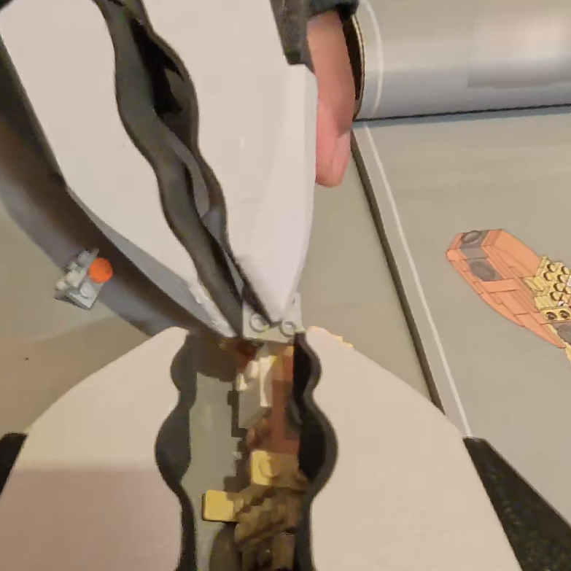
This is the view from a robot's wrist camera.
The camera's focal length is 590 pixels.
Compared with the small grey studded plate at pixel (268, 324), is the spot at pixel (525, 545) farther from the camera? -> no
Distance of the small grey studded plate at pixel (268, 324) relative to the spot at pixel (49, 390)? -> 0.074 m
the depth at the spot at pixel (49, 390)? -> 0.169 m
What's the distance to the spot at pixel (560, 426) from the camera position? -> 0.180 m
Give the depth of the spot at pixel (230, 369) relative to the camera. -> 0.180 m
What depth does the camera see the spot at pixel (445, 331) at? -> 0.195 m
